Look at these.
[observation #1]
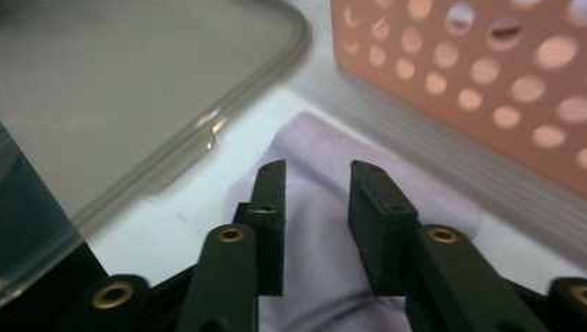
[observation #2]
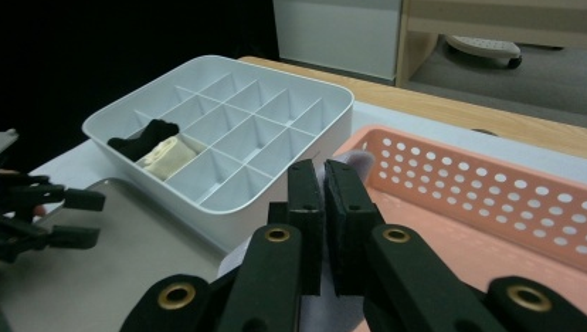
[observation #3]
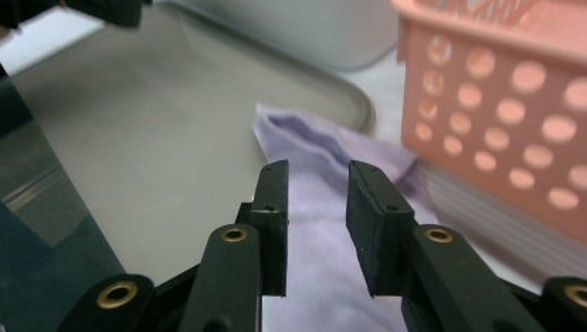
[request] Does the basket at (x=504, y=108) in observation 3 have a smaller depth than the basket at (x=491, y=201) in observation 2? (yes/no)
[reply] Yes
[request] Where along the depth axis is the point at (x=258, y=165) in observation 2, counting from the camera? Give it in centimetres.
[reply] Approx. 35.9 cm
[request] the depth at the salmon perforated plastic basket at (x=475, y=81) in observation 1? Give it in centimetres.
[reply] Approx. 11.6 cm
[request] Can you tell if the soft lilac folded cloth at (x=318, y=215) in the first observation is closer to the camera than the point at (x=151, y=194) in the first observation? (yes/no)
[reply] Yes
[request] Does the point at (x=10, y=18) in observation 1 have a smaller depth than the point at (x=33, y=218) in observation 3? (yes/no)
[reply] No
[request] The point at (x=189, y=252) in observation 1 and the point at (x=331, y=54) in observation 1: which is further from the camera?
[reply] The point at (x=331, y=54) in observation 1
